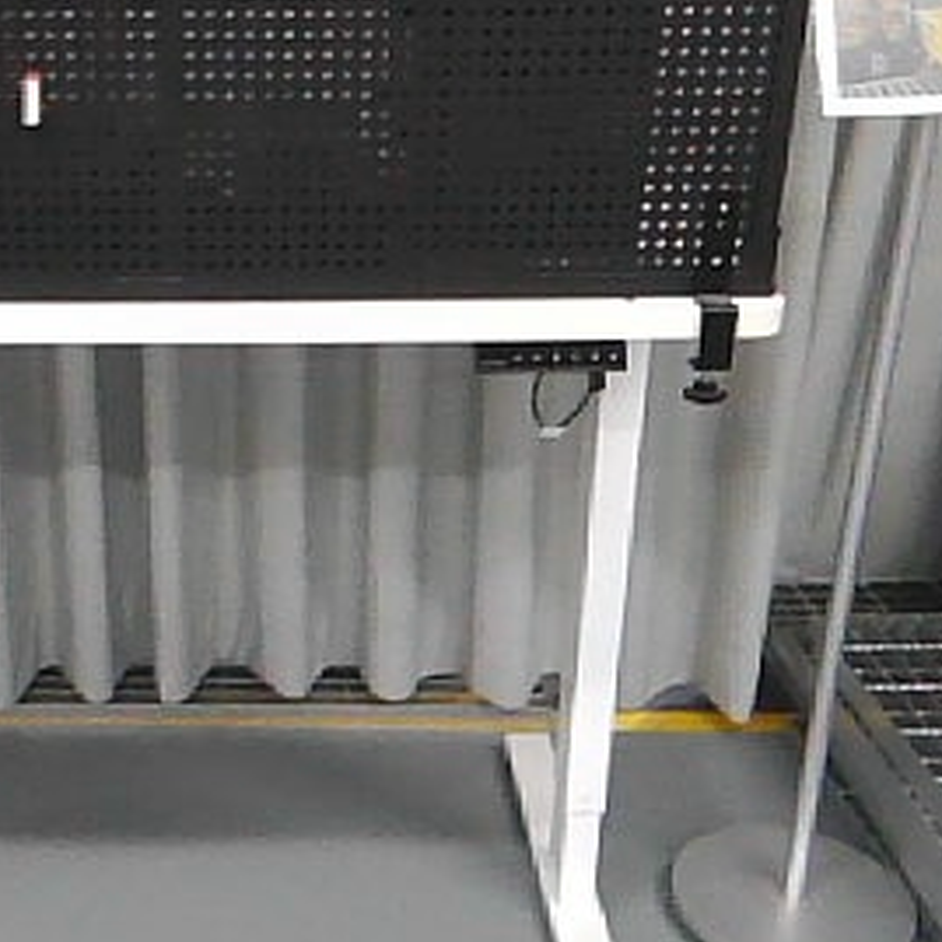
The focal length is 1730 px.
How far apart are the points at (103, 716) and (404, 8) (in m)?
1.299
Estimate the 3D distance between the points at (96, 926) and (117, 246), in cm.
92.3
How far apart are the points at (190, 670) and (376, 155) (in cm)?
111.4
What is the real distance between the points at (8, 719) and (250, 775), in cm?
36.4
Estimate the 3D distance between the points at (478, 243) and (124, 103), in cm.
31.7
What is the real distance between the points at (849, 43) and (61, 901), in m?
1.262
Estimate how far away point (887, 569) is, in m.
2.586
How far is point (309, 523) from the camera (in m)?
2.325
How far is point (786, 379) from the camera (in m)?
2.209
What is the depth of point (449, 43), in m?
1.389
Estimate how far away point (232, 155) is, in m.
1.430
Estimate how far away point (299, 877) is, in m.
2.140
